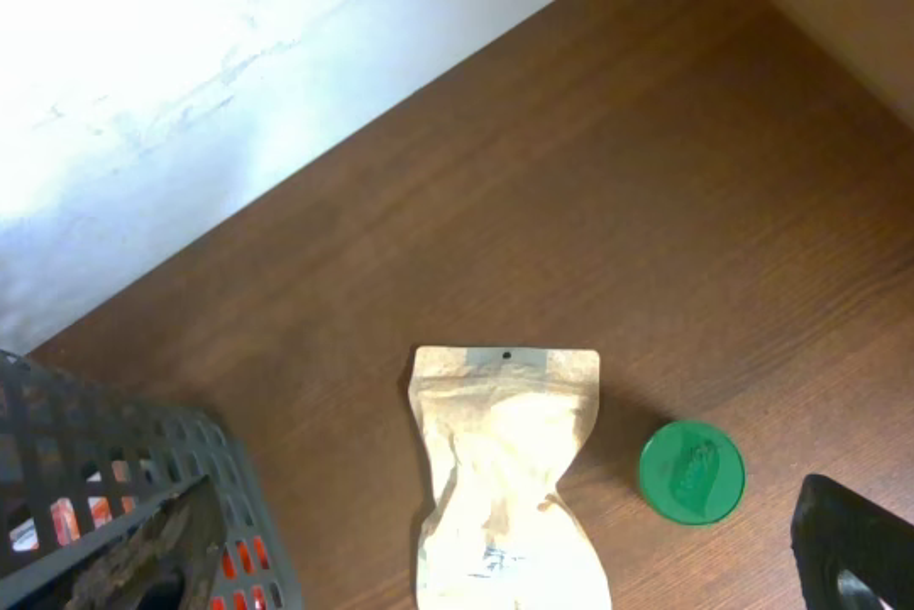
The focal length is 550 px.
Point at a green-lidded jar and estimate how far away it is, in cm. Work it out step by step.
Location: (693, 475)
Edges: (640, 472), (743, 472)
Size in the image = 743 - 640 = 103 px
True size ≈ 6.3 cm
Distance = focal length * true size / size in the image = 550 * 6.3 / 103 = 33.6 cm
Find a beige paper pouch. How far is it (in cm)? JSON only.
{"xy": [501, 399], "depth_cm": 43.1}
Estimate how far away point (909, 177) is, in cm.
45.7
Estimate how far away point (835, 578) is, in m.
0.081
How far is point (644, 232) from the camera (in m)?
0.485
